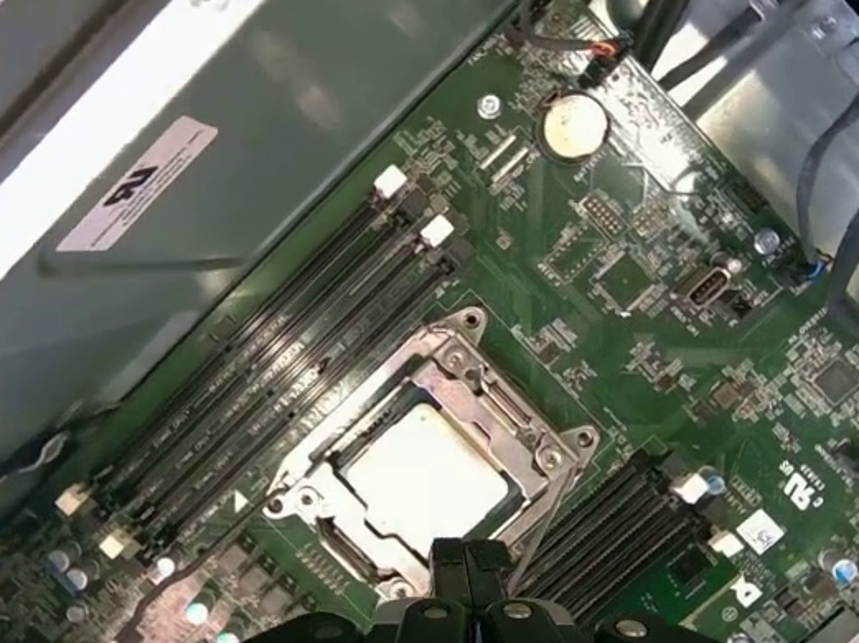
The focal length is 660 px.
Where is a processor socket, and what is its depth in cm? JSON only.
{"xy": [434, 452], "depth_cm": 21.8}
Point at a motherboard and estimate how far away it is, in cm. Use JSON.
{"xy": [544, 325], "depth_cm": 22.0}
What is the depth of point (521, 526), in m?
0.225
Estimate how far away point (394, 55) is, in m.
0.161
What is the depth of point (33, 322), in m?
0.121
